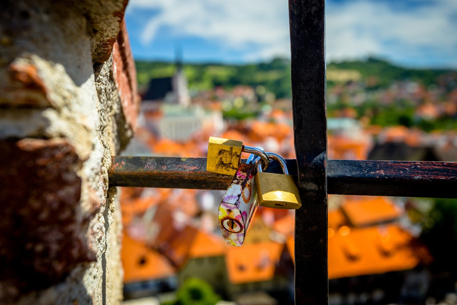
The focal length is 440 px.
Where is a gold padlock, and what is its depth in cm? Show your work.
Pixel: (229, 155)
Endpoints: (207, 155), (267, 155)
Span in pixels = 267 - 207 = 60 px
Actual span ≈ 4.4 cm
Distance = focal length · actual span / span in pixels = 440 · 4.4 / 60 = 32.3 cm
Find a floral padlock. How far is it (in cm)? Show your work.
Pixel: (239, 202)
Endpoints: (229, 243), (254, 148)
Span in pixels = √((254 - 229)² + (243 - 148)²) = 98 px
Actual span ≈ 6.8 cm
Distance = focal length · actual span / span in pixels = 440 · 6.8 / 98 = 30.5 cm
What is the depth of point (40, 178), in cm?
24.0
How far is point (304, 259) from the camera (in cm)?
31.7
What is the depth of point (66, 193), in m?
0.249
